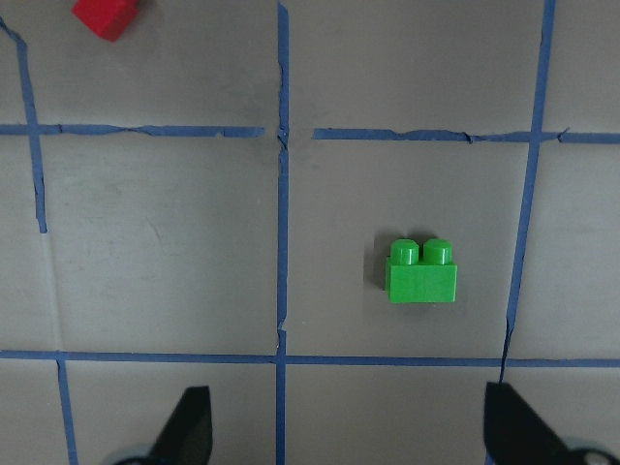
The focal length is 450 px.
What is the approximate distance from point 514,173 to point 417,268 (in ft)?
0.438

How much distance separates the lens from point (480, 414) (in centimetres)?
50.3

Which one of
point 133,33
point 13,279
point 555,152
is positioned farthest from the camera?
point 13,279

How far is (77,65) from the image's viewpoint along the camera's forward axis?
412 millimetres

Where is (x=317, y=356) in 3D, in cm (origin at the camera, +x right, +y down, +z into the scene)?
(0.6, 13.3, 48.6)

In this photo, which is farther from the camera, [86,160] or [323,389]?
[323,389]

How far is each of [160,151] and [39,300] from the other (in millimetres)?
209

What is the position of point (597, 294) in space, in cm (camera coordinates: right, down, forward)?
(29.7, 6.5, 46.7)

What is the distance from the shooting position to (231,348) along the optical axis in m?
0.484

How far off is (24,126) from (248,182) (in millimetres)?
218

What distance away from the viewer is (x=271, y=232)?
0.452 metres

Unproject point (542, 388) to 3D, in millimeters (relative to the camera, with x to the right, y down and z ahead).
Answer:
(254, 173, 496)

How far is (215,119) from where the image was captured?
424 millimetres

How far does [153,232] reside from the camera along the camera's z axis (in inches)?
17.80

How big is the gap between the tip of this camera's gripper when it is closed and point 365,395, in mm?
362

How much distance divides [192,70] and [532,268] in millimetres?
386

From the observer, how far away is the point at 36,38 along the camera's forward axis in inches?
15.98

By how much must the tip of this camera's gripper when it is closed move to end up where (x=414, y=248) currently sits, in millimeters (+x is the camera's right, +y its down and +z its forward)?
(85, -43, 267)

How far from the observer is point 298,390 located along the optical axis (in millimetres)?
497

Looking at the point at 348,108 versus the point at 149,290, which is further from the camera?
the point at 149,290

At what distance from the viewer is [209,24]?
1.321 ft

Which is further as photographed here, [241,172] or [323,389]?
[323,389]

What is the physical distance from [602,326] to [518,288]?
0.342 ft

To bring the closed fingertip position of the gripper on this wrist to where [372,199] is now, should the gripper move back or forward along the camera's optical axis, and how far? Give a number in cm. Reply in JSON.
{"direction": "forward", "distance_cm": 28.2}

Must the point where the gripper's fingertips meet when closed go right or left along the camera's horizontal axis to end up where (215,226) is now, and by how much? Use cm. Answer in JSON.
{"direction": "left", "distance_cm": 10.8}

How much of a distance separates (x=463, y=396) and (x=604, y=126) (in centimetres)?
31.1

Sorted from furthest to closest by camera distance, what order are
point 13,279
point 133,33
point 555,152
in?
1. point 13,279
2. point 555,152
3. point 133,33
